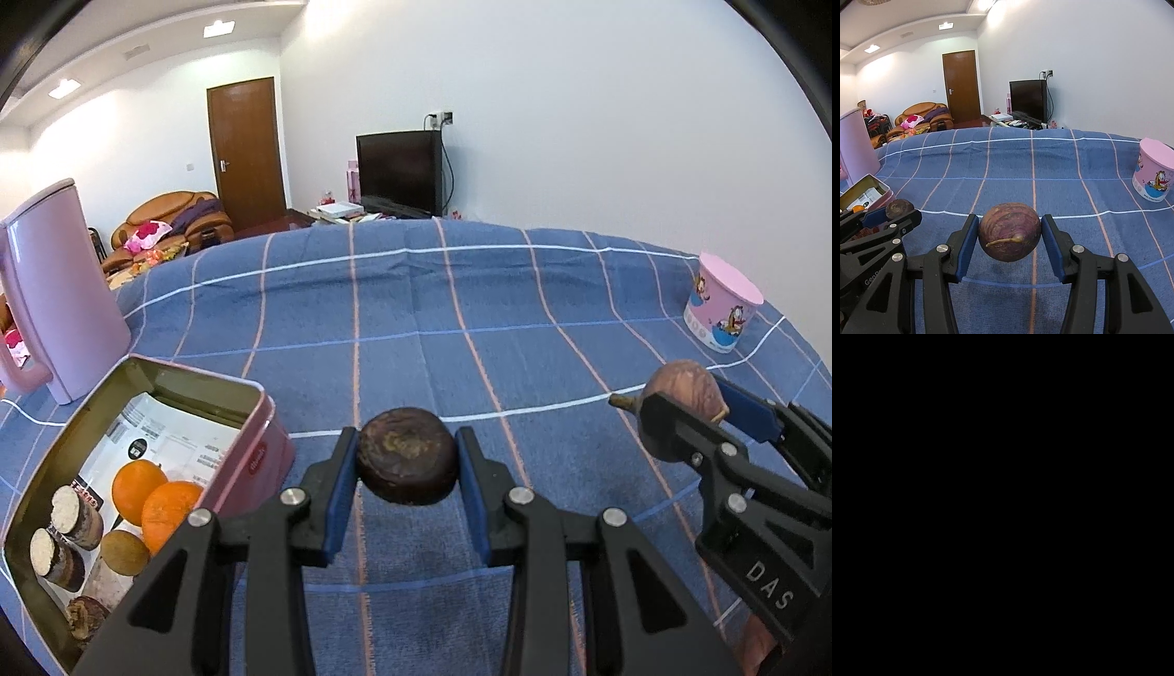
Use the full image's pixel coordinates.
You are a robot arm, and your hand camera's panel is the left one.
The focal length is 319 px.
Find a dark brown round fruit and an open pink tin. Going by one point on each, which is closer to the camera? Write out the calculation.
Dark brown round fruit: at (408, 463), depth ≈ 9.8 cm
Open pink tin: at (261, 458), depth ≈ 13.4 cm
Compare the depths: 9.8 < 13.4
Closer to the camera: dark brown round fruit
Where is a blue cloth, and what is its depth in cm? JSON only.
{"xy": [469, 324], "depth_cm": 26.9}
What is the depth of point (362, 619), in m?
0.100
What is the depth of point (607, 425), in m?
0.177
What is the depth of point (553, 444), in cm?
17.1
